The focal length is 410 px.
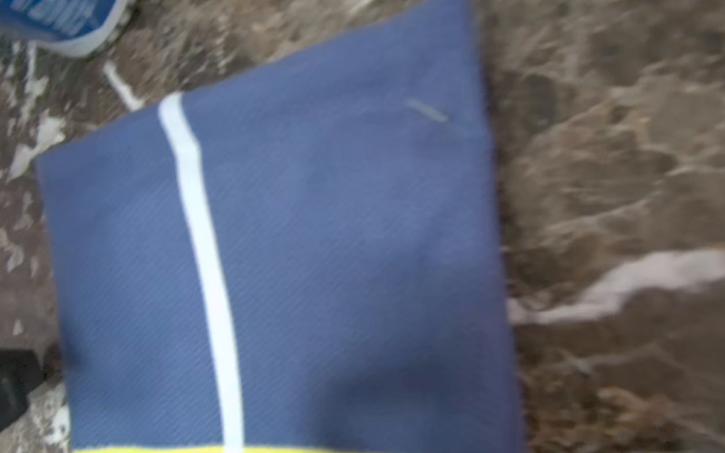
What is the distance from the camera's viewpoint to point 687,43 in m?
0.09

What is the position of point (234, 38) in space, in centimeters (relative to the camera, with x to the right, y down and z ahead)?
(-4.2, -5.8, 14.5)

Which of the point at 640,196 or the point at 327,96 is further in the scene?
the point at 327,96

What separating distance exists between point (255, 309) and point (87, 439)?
10.1 centimetres

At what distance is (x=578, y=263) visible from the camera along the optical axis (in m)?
0.09

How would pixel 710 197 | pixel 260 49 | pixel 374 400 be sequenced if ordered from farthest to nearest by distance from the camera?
pixel 260 49
pixel 374 400
pixel 710 197

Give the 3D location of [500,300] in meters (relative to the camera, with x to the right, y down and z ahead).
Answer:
(0.034, 0.017, 0.096)

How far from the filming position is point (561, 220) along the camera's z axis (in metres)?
0.10

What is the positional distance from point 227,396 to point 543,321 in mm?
99

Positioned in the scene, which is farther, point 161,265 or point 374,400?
point 161,265

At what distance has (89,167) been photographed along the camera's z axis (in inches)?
6.54

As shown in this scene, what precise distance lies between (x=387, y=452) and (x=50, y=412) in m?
0.17

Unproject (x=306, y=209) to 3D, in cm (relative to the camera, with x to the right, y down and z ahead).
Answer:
(-1.6, -0.4, 12.1)

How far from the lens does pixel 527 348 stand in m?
0.10

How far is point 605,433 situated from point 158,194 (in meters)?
0.15

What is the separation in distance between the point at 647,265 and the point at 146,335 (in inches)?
6.12

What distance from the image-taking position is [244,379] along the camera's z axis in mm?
127

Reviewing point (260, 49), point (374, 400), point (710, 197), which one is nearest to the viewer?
point (710, 197)

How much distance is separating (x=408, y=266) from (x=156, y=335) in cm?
9.7

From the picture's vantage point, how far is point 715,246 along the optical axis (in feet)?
0.27

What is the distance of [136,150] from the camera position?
6.06 inches

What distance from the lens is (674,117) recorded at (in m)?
0.09

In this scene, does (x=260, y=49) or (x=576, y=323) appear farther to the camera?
(x=260, y=49)
